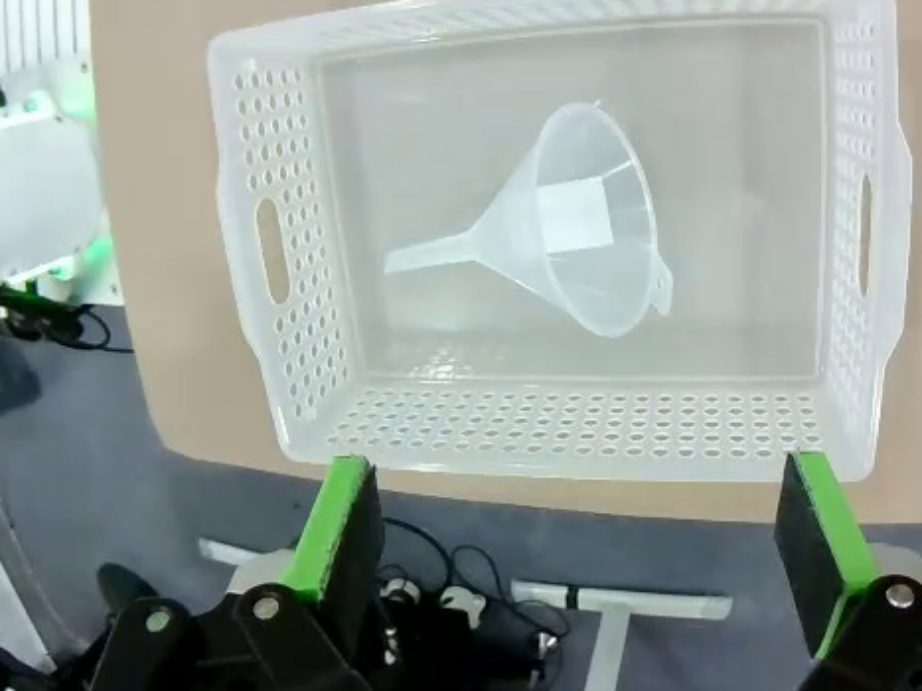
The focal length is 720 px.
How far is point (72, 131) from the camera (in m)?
0.530
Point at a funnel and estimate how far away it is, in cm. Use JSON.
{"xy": [567, 230], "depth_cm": 35.5}
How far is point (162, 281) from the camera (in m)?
0.417
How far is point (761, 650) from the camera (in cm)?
143.0
